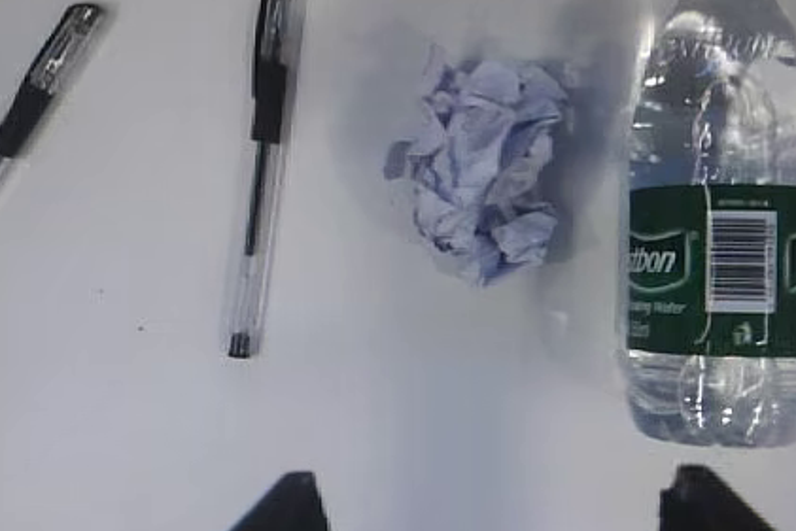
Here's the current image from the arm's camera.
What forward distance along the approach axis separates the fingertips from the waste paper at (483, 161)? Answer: 18.5 centimeters.
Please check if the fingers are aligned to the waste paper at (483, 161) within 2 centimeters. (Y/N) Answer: Y.
